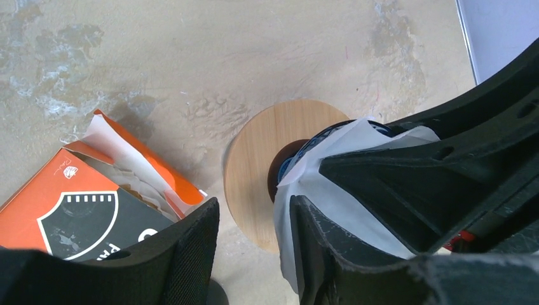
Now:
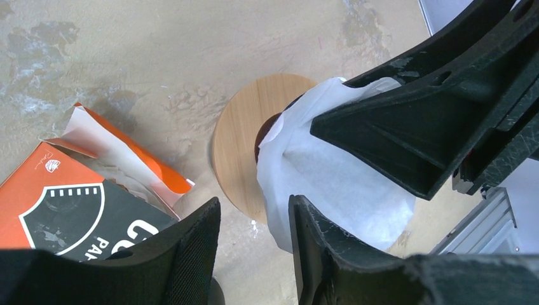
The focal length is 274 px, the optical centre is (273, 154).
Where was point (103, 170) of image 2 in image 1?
[119, 175]
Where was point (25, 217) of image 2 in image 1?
[42, 221]
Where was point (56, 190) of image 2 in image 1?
[73, 196]
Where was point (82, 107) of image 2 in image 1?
[101, 114]
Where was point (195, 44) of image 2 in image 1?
[217, 50]
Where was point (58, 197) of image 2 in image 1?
[74, 203]
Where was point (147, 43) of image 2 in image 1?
[169, 48]
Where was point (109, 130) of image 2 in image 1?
[126, 139]
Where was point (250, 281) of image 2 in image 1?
[256, 291]
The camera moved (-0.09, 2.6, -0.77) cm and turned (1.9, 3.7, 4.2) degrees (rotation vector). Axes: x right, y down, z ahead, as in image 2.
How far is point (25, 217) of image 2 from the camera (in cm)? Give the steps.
Same point in image 1: (42, 221)
Lens distortion: small
With the camera's turn undone = (42, 221) rotated by (-1.9, -3.7, -4.2) degrees = (14, 254)
Disparity in y = 254 − 217 = 37 px
Pixels from centre = 254 − 154 = 100 px
Depth = (focal length × move down − pixels from centre × move ahead) / disparity = (274 × 2.6 − 100 × (-0.77)) / 37 = (712.4 − (-77)) / 37 = 789.4 / 37 = 21.3 cm
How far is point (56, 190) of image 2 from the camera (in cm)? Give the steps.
Same point in image 1: (73, 196)
Lens distortion: small
With the camera's turn undone = (73, 196) rotated by (-1.9, -3.7, -4.2) degrees = (47, 224)
Disparity in y = 224 − 190 = 34 px
Pixels from centre = 224 − 154 = 70 px
Depth = (focal length × move down − pixels from centre × move ahead) / disparity = (274 × 2.6 − 70 × (-0.77)) / 34 = (712.4 − (-53.9)) / 34 = 766.3 / 34 = 22.5 cm
